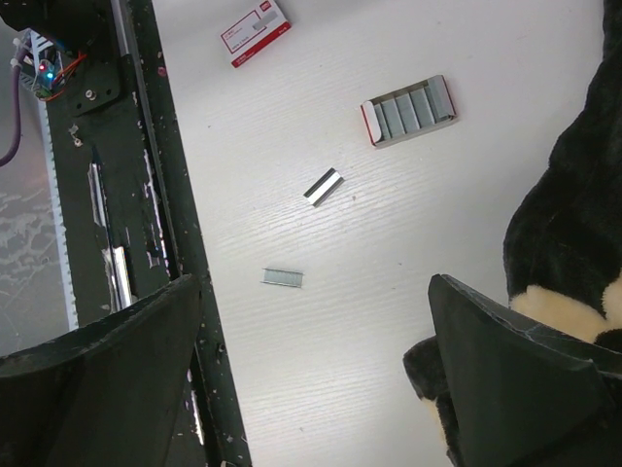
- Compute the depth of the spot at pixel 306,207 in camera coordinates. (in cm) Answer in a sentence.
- Measured from the camera, the spot at pixel 306,207 is 37.9 centimetres away.
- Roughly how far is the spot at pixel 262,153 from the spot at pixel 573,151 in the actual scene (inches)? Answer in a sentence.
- As the crow flies, the spot at pixel 262,153 to the spot at pixel 573,151 is 10.0 inches.
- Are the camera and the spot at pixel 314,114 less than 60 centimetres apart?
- yes
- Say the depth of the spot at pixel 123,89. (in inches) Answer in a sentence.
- The range from the camera to the spot at pixel 123,89 is 17.8 inches.
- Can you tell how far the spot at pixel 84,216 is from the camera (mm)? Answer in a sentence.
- The spot at pixel 84,216 appears at a camera distance of 445 millimetres.
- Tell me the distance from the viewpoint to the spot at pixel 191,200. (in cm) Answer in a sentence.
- In camera coordinates, the spot at pixel 191,200 has a depth of 42.2 centimetres.
